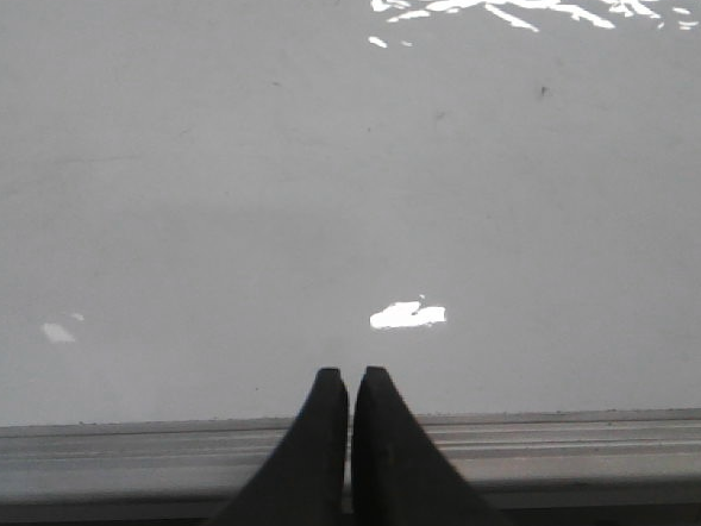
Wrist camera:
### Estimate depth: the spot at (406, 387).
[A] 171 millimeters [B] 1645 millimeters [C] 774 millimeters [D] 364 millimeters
[A]

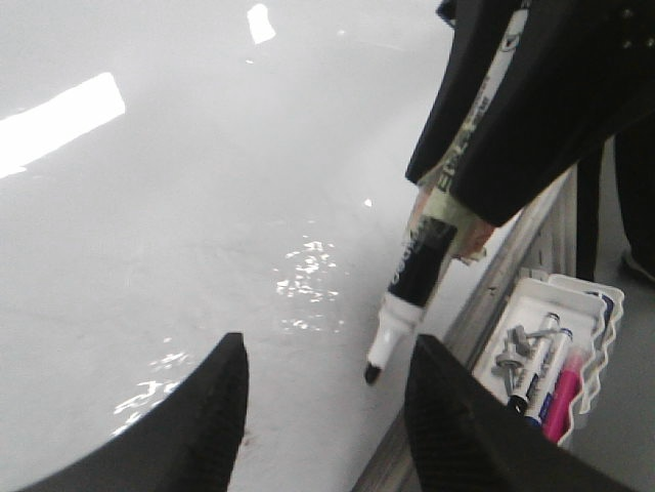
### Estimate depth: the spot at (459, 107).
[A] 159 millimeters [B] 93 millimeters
[A]

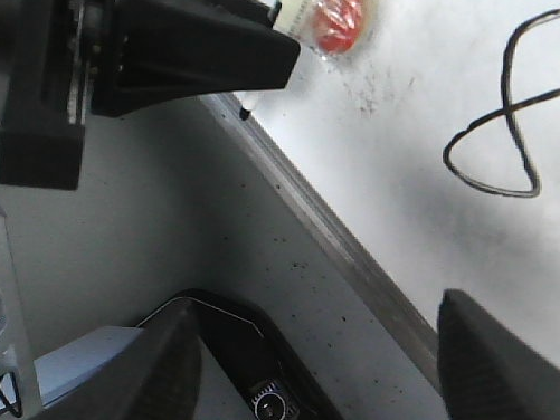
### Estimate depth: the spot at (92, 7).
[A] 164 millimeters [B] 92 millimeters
[A]

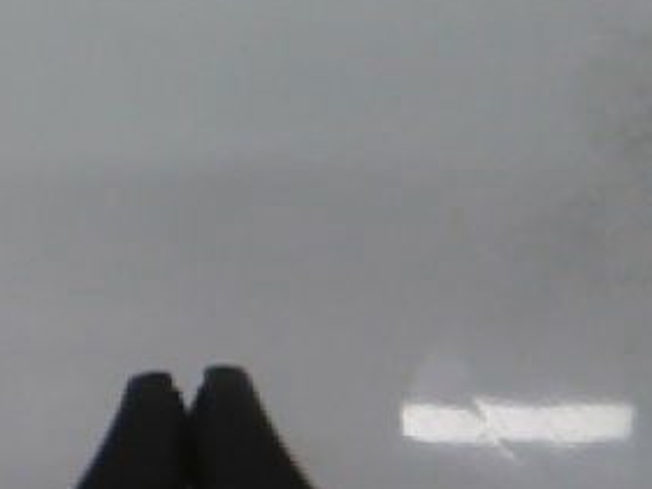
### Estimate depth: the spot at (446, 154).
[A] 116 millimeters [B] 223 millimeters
[B]

